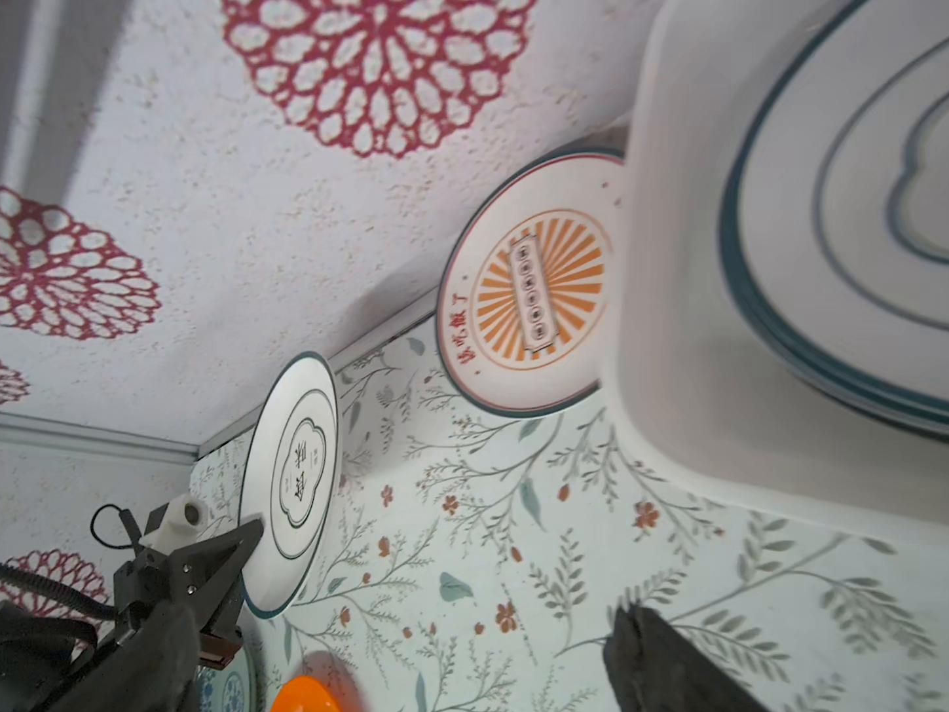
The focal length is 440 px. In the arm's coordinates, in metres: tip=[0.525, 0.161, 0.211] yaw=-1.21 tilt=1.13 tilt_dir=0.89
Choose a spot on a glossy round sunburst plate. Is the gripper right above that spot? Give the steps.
Glossy round sunburst plate: at (523, 293)
Spot straight below the gripper: (693, 608)
Error right in the image ≈ -0.061 m
Error up in the image ≈ 0.196 m
Image right, in the arm's axes = (cos(yaw), sin(yaw)) = (cos(-1.21), sin(-1.21)) = (0.353, -0.936)
Image up, in the arm's axes = (-sin(yaw), cos(yaw)) = (0.936, 0.353)
Move = error right × image right + error up × image up = -0.061 × (0.353, -0.936) + 0.196 × (0.936, 0.353) = (0.162, 0.126) m
New position = tip + move = (0.525, 0.161) + (0.162, 0.126) = (0.687, 0.287) m
Distance to move = √(0.162² + 0.126²) = 0.205 m
Lined up (within 0.02 m)? 0.205 ≥ 0.02, so no
